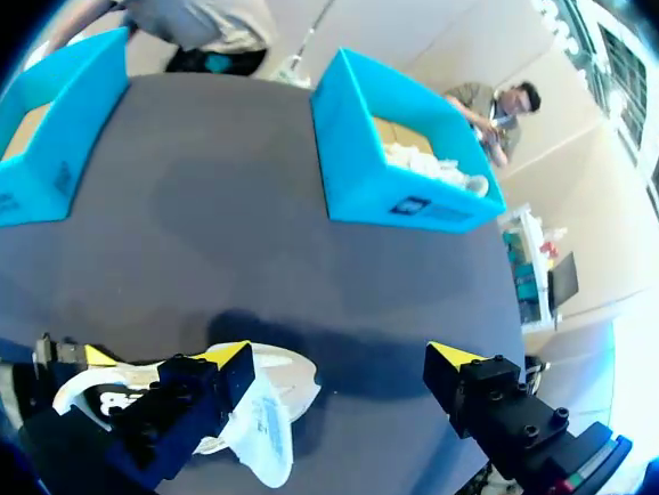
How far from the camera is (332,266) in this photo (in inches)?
13.27

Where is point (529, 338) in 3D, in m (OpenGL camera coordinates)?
(1.600, -0.710, -1.322)

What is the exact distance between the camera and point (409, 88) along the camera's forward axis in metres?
0.43

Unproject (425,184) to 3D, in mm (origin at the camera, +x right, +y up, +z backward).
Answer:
(124, 84, -287)

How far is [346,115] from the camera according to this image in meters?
0.31

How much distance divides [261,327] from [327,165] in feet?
0.84

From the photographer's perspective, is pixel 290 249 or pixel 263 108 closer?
pixel 290 249

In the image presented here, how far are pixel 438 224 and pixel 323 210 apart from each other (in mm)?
235

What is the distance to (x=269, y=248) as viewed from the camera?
30.5cm

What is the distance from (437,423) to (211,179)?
55.2 cm

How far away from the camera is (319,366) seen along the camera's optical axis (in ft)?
0.92

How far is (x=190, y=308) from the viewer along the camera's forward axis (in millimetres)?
236

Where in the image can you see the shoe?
(262, 427)

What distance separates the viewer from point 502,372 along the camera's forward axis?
6.0cm

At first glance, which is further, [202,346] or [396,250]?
[396,250]

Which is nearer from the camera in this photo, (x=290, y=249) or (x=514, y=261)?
(x=290, y=249)

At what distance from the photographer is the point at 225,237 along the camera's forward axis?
11.09 inches

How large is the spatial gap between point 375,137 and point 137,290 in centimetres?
33.0
